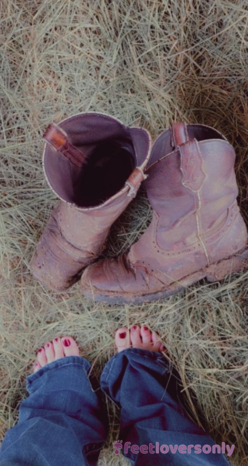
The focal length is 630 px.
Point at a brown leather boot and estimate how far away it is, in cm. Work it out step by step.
Location: (86, 191)
Endpoints: (53, 288), (110, 117)
Size in the image = √((110 − 53)² + (288 − 117)²) = 180 px
Real size ≈ 30.4 cm
Depth = focal length × real size / size in the image = 630 × 30.4 / 180 = 106.4 cm
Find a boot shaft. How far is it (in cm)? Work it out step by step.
Location: (191, 178)
Endpoints: (189, 241), (192, 125)
Size in the image = √((192 − 189)² + (241 − 125)²) = 116 px
Real size ≈ 18.1 cm
Depth = focal length × real size / size in the image = 630 × 18.1 / 116 = 98.3 cm
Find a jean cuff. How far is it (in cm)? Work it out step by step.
Location: (135, 352)
Endpoints: (104, 366), (163, 356)
Size in the image = √((163 − 104)² + (366 − 356)²) = 60 px
Real size ≈ 11.9 cm
Depth = focal length × real size / size in the image = 630 × 11.9 / 60 = 125.0 cm
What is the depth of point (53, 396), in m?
1.227
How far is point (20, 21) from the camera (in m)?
1.188
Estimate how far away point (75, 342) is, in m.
1.249
